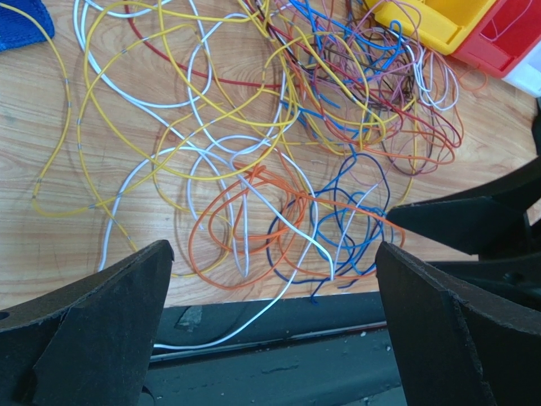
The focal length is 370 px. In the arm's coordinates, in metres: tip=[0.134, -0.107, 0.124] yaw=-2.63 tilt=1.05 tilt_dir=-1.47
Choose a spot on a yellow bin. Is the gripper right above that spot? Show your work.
Yellow bin: at (449, 17)
Where the gripper would land: (172, 238)
Error right in the image ≈ 0.274 m
Error up in the image ≈ 0.227 m
Image right, in the arm's axes = (cos(yaw), sin(yaw)) = (cos(-2.63), sin(-2.63)) = (-0.872, -0.490)
Image up, in the arm's axes = (-sin(yaw), cos(yaw)) = (0.490, -0.872)
Move = error right * image right + error up * image up = 0.274 * (-0.872, -0.490) + 0.227 * (0.490, -0.872) = (-0.128, -0.332) m
Target = tip + move = (0.134, -0.107) + (-0.128, -0.332) = (0.006, -0.439) m
Length of the move = sqrt((-0.128)^2 + (-0.332)^2) = 0.356 m
Lined up (within 0.02 m)? 0.356 >= 0.02, so no
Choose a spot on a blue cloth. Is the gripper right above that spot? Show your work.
Blue cloth: at (18, 31)
Where the gripper would land: (172, 238)
Error right in the image ≈ -0.091 m
Error up in the image ≈ 0.110 m
Image right, in the arm's axes = (cos(yaw), sin(yaw)) = (cos(-2.63), sin(-2.63)) = (-0.872, -0.490)
Image up, in the arm's axes = (-sin(yaw), cos(yaw)) = (0.490, -0.872)
Move = error right * image right + error up * image up = -0.091 * (-0.872, -0.490) + 0.110 * (0.490, -0.872) = (0.133, -0.051) m
Target = tip + move = (0.134, -0.107) + (0.133, -0.051) = (0.267, -0.158) m
Length of the move = sqrt(0.133^2 + (-0.051)^2) = 0.142 m
Lined up (within 0.02 m)? 0.142 >= 0.02, so no
